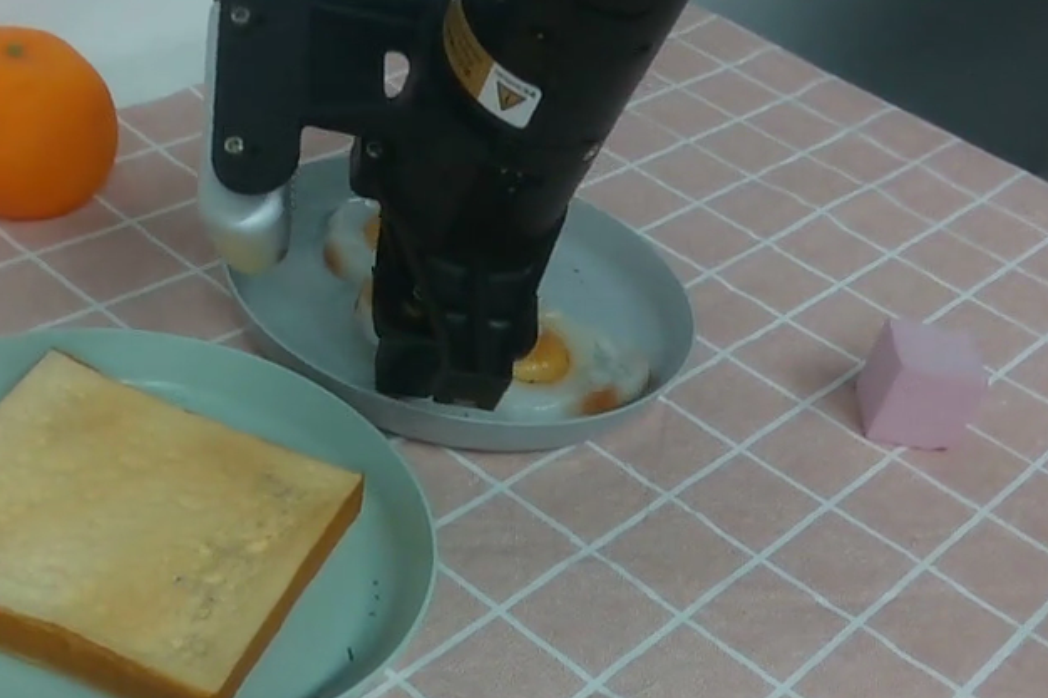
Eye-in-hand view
> Grasp planning: width of the pale purple block at (924, 374)? In centimetres, please. No need to be exact.
About 4 centimetres.
> Can you tell me whether the toast at (113, 533) or the pale purple block at (924, 374) is closer to the camera?
The toast.
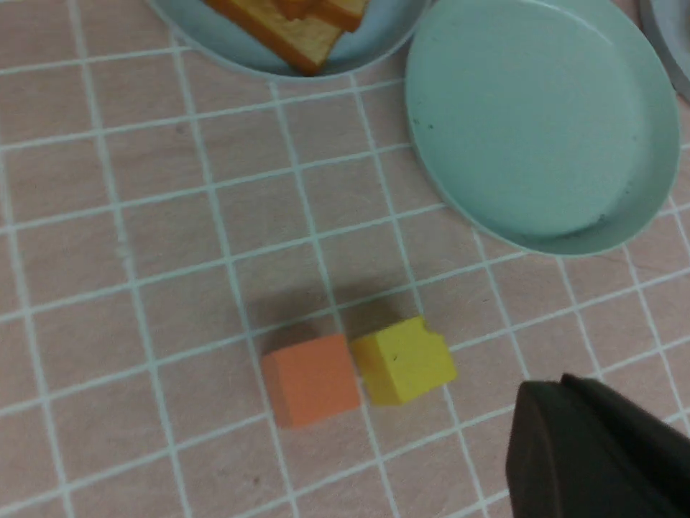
> Grasp planning: width of the orange block at (310, 378)? In centimetres, please. No need to be exact.
About 4 centimetres.
> Can you tell me whether the yellow block at (403, 358) or the plate at (543, 116) is closer to the camera?
The yellow block.
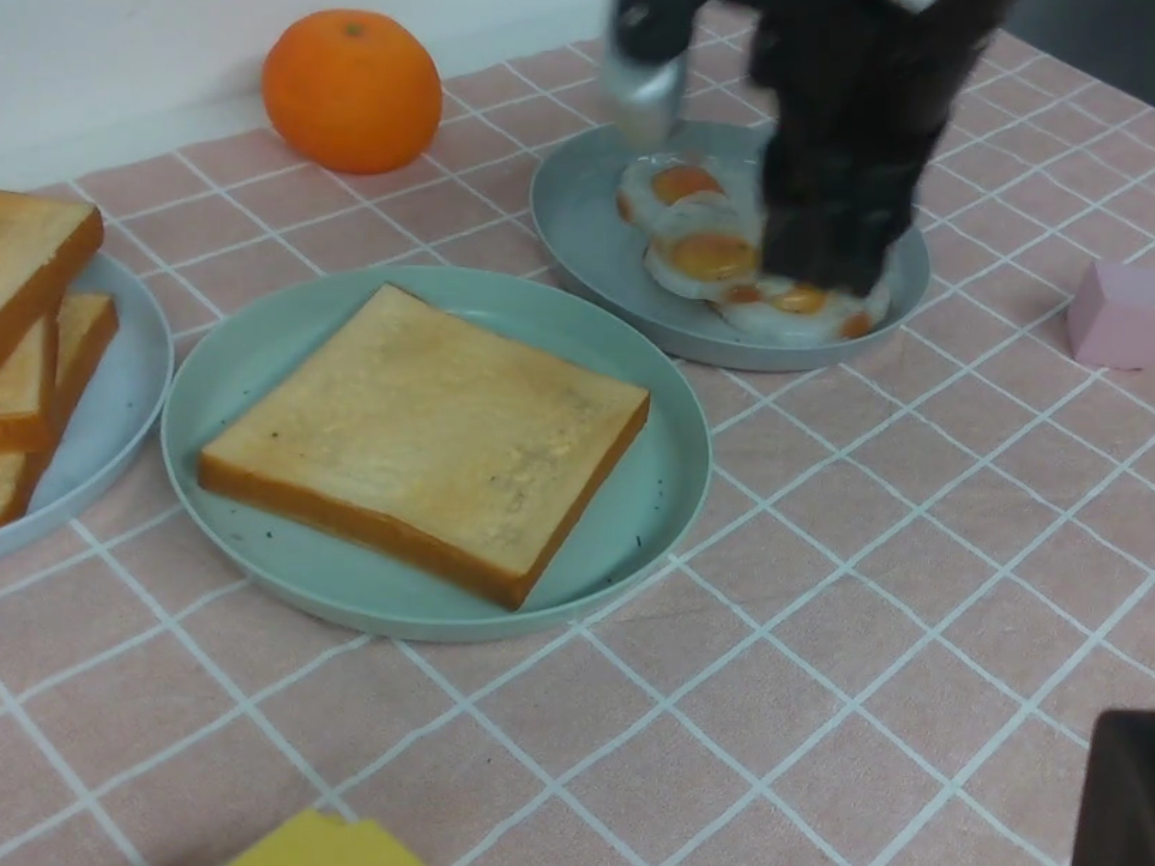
> Grasp planning: width of the toast at (436, 442)? In centimetres, please. No need to be exact.
About 12 centimetres.
> Can you tell me whether the plate at (336, 578) or the pale purple block at (1126, 308) is closer to the camera?
The plate.
